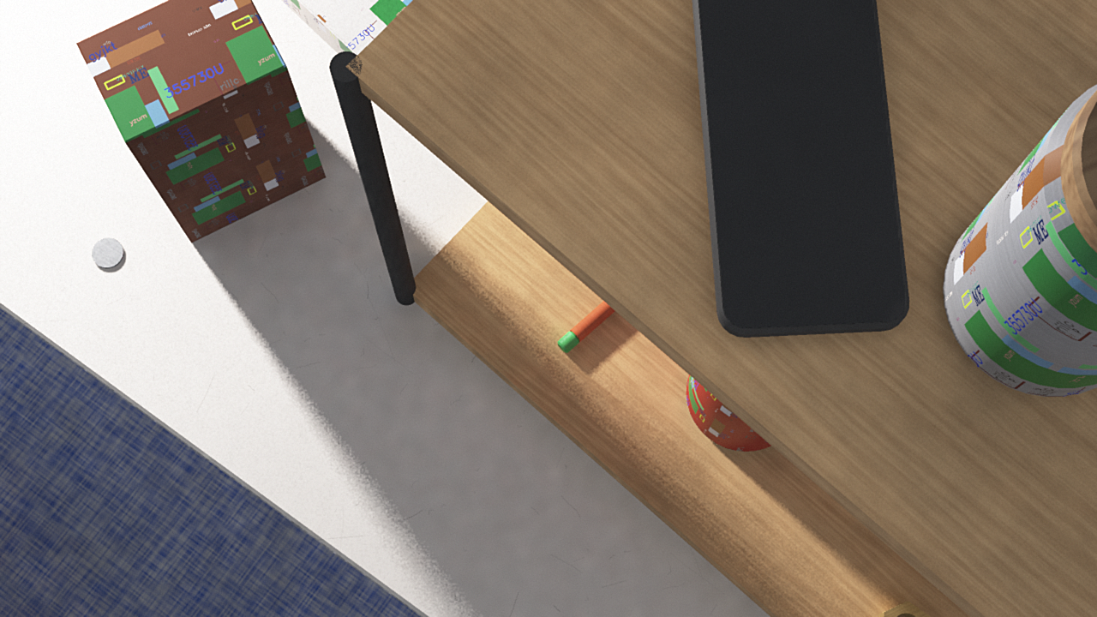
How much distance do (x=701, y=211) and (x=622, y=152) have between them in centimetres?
3.8

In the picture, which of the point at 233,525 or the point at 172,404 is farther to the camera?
the point at 233,525

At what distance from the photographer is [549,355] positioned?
947mm

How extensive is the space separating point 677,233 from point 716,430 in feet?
0.951

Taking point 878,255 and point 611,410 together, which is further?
point 611,410

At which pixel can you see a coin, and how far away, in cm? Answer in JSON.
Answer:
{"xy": [107, 253], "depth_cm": 97.4}

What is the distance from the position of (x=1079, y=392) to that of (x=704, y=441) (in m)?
0.346

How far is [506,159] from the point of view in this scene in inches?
25.18

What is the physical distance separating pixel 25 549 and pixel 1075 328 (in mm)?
1474

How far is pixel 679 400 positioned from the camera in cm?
94.1

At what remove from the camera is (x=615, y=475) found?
0.933 m

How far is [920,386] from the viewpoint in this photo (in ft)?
2.028

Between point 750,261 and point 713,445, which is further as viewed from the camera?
point 713,445

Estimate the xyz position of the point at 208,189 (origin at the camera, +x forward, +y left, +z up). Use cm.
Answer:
(92.0, 18.9, 6.6)

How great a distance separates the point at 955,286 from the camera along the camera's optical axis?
1.982 ft

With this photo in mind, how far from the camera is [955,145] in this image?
0.643 m

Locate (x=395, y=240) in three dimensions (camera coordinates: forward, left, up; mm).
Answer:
(850, 78, 35)

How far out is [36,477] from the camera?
180.6 cm
